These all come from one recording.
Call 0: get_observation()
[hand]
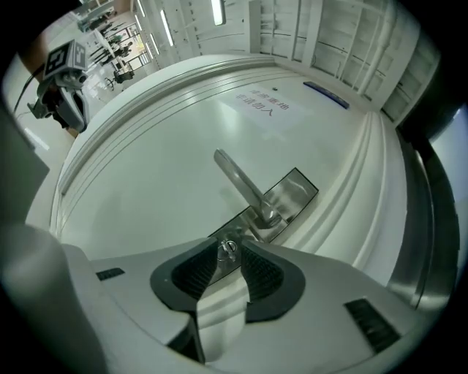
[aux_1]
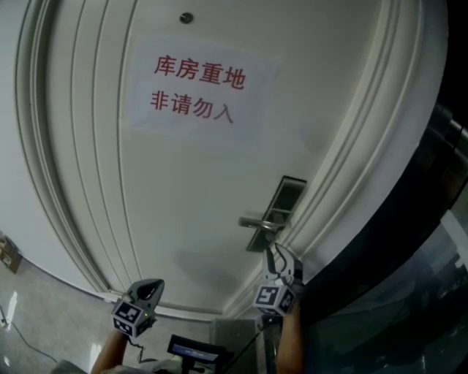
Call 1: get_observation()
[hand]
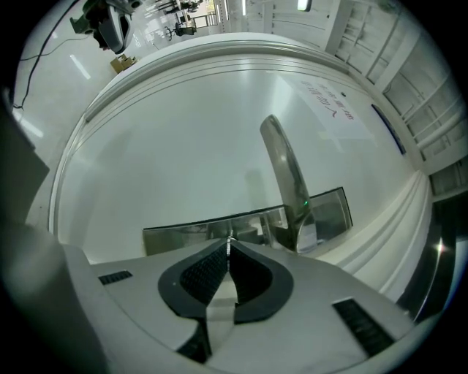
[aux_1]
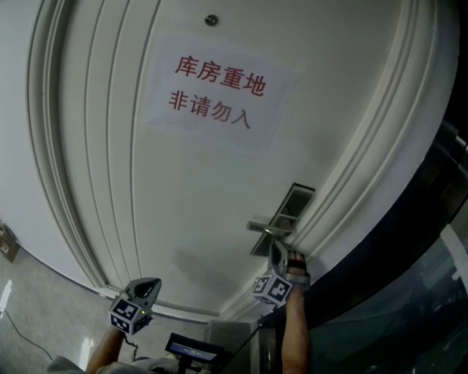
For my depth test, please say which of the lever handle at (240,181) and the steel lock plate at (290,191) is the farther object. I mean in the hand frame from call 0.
The steel lock plate.

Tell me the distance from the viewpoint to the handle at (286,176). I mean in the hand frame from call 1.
9.1 centimetres.

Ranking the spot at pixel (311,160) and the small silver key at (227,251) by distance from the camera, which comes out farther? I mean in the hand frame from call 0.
The spot at pixel (311,160).

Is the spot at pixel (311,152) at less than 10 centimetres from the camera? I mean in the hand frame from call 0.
Nope.

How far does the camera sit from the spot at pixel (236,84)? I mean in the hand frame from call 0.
43.0 centimetres.

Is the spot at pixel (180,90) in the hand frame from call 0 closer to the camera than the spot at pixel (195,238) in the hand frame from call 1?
Nope.

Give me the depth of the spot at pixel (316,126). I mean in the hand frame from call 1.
18.3 centimetres.

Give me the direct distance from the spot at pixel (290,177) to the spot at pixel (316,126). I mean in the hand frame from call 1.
19.8 centimetres.

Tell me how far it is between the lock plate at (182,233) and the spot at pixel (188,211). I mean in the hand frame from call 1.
3.1 centimetres.

